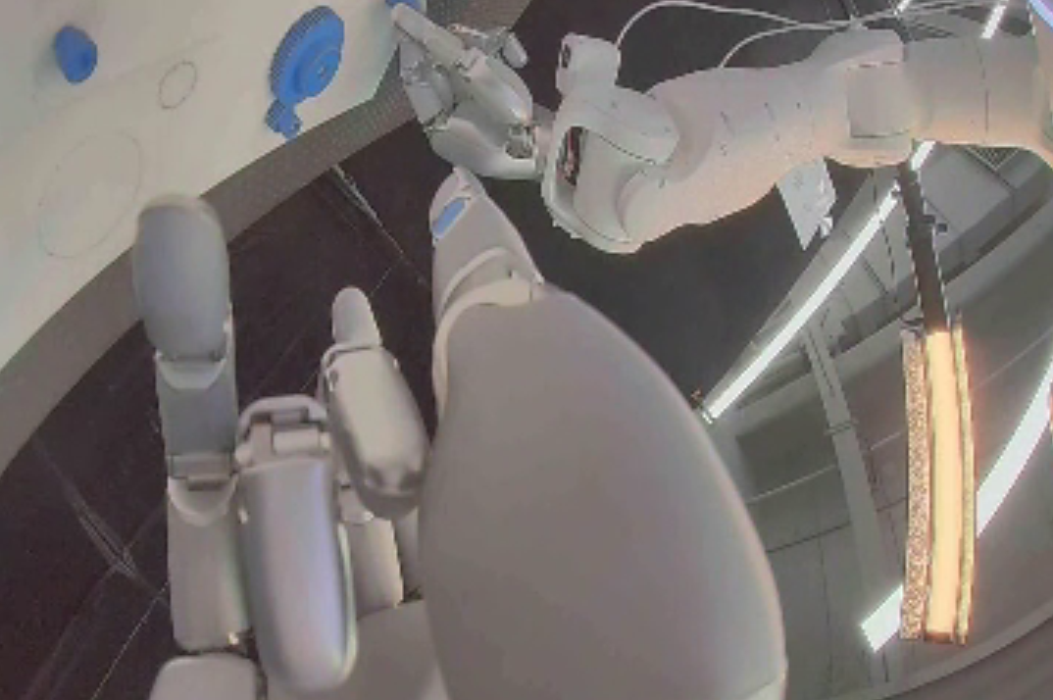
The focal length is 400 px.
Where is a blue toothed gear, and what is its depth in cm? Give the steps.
Position in the image: (307, 60)
Edge pixels: (273, 128), (331, 12)
Size in pixels = √((331 - 273)² + (128 - 12)²) = 130 px
Physical size ≈ 7.7 cm
Distance = focal length × physical size / size in pixels = 400 × 7.7 / 130 = 23.7 cm
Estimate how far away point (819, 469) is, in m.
2.047
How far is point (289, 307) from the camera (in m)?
0.876
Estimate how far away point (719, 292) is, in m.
1.068
